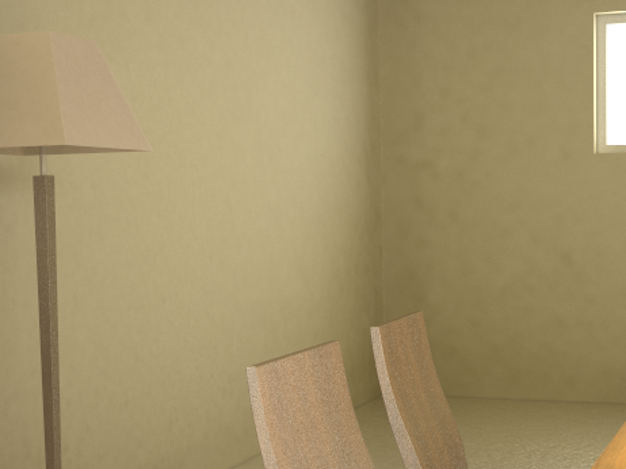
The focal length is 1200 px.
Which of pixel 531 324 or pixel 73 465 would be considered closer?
pixel 73 465

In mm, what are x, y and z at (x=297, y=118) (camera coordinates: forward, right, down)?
(6517, -83, -623)

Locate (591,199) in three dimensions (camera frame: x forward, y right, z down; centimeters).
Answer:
(733, 170, -21)

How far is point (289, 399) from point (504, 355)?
19.2 ft

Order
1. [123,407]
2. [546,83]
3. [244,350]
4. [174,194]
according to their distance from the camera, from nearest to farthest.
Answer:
[123,407] < [174,194] < [244,350] < [546,83]

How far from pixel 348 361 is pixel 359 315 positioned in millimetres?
333

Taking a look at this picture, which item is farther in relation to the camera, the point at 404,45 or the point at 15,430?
the point at 404,45

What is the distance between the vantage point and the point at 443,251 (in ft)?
25.2

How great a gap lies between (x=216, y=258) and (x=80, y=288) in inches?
45.1

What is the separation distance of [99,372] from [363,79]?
3.44 m

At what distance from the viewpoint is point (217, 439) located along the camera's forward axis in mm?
5581

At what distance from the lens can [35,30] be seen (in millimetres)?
4293

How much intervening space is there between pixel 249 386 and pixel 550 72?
595cm

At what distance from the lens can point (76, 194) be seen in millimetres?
4514

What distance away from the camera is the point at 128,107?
3875 mm

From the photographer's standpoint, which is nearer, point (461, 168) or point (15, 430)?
point (15, 430)

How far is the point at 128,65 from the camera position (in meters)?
4.88

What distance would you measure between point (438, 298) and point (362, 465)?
570 cm

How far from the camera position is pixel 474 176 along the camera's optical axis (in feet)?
24.9

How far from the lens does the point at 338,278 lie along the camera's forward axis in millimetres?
7076

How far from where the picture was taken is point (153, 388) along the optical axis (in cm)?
503

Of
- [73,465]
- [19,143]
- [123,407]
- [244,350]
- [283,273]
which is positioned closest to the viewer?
[19,143]

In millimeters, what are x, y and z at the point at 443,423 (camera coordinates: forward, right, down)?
(2555, 280, 405)
